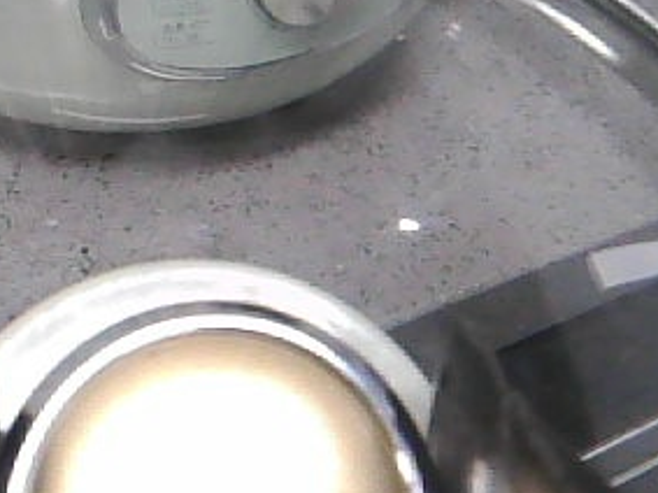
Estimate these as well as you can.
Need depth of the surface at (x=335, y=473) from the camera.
~10.8 centimeters
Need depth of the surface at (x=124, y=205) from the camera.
~36.6 centimeters
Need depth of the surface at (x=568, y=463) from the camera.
~9.9 centimeters
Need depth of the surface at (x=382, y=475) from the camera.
~10.8 centimeters
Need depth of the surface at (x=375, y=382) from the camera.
~11.3 centimeters
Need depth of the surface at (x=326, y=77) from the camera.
~37.4 centimeters
